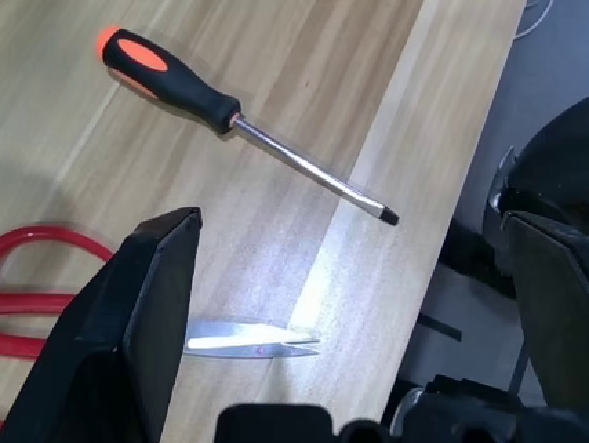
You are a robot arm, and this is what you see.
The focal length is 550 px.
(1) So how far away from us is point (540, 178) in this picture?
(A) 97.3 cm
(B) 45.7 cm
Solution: B
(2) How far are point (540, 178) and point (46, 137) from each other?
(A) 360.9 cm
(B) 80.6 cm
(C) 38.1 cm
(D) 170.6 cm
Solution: C
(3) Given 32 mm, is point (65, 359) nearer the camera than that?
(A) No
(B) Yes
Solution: A
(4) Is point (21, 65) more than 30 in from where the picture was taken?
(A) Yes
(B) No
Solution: B
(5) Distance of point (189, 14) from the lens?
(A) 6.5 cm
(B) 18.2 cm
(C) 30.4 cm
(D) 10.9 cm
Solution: C
